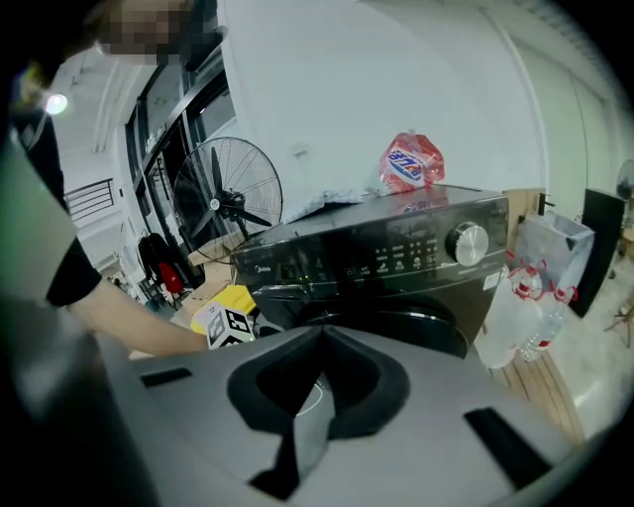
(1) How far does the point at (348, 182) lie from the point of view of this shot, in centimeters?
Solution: It's roughly 88.3 centimeters from the lens.
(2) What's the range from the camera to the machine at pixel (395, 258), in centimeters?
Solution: Its depth is about 21.9 centimeters.
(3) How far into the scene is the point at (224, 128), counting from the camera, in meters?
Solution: Around 1.137 meters.
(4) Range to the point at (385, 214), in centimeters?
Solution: Close to 22.4 centimeters.
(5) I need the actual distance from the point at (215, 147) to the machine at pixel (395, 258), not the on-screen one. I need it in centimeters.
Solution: roughly 105.4 centimeters
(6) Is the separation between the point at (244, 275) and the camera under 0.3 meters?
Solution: No
